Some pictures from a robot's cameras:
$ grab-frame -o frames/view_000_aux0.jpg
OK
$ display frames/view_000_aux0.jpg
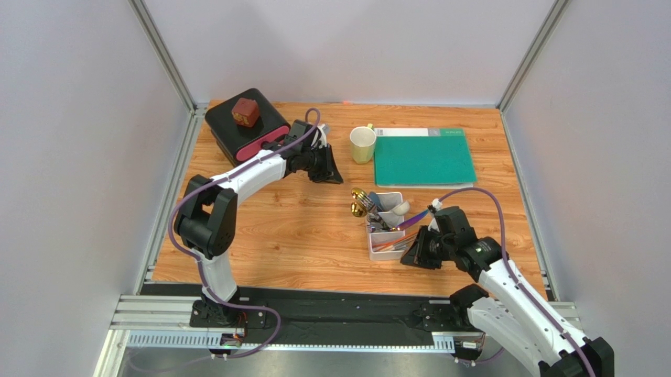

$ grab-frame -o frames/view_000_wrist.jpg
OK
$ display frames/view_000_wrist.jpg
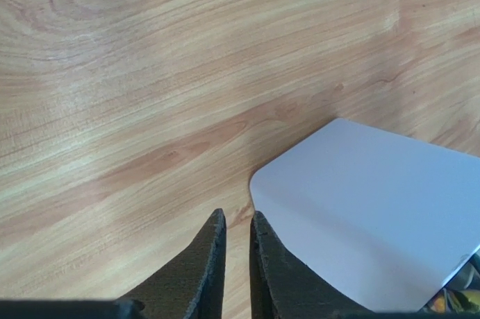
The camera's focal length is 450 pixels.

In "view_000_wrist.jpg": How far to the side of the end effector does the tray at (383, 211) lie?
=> The side offset from the fingertips to the tray at (383, 211) works out to 7.4 cm right.
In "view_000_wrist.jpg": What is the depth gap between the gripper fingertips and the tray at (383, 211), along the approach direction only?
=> Counting only the direction the gripper points, the tray at (383, 211) is ahead of the jaw tips by 4.9 cm.
